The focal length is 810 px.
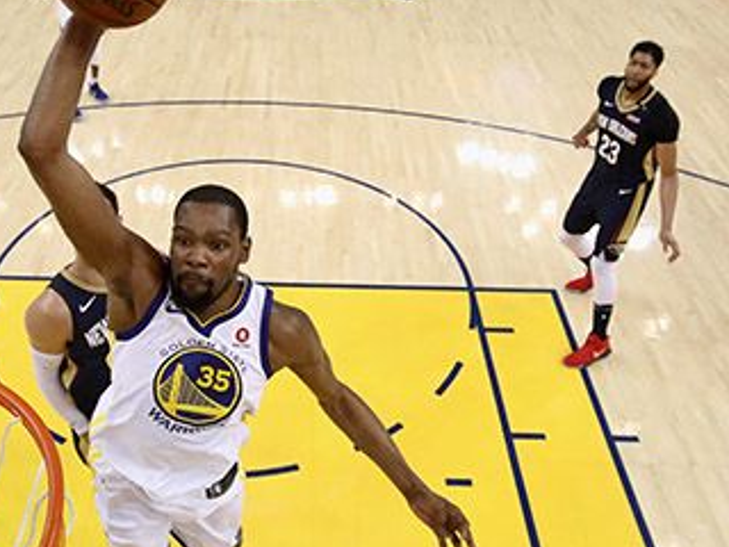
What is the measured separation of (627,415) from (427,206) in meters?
2.35

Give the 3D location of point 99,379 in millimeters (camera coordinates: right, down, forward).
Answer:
(-1059, 421, 3109)

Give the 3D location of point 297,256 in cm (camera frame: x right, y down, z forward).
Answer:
(-48, -11, 563)

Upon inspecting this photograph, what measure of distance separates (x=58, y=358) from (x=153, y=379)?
0.97 metres

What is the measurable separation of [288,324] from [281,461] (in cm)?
205

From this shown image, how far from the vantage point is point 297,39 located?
9.02 m

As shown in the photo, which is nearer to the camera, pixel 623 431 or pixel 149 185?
pixel 623 431

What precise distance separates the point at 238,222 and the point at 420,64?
6863mm

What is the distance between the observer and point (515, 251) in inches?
233

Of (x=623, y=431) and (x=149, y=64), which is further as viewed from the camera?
(x=149, y=64)

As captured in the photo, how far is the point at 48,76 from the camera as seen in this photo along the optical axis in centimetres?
183

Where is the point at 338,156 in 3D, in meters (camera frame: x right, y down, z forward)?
(-0.25, -0.98, 6.92)

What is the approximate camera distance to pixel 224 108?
7489 mm

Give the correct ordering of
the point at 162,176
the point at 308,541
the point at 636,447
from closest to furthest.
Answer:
the point at 308,541
the point at 636,447
the point at 162,176

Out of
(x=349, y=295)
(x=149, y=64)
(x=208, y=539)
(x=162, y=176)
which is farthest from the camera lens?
(x=149, y=64)

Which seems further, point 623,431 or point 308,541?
point 623,431

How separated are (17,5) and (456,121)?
5543 millimetres

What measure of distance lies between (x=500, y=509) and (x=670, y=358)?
5.63ft

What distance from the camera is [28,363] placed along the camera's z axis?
450 centimetres

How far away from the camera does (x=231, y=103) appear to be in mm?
7577

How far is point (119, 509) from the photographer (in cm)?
241

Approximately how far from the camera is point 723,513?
416 cm

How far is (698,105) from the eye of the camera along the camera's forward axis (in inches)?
321
